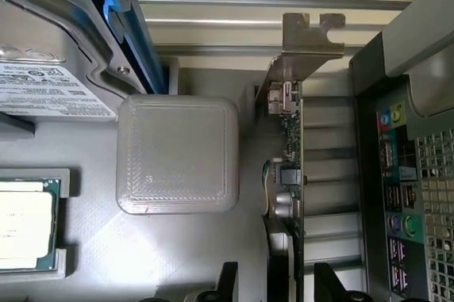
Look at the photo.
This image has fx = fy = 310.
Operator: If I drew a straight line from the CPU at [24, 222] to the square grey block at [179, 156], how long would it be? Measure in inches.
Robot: 6 in
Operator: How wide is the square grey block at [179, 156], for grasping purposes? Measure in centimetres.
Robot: 3 cm
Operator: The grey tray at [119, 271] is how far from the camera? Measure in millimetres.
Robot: 196 mm
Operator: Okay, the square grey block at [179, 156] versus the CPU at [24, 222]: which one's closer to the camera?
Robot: The square grey block
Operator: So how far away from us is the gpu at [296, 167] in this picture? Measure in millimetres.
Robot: 138 mm
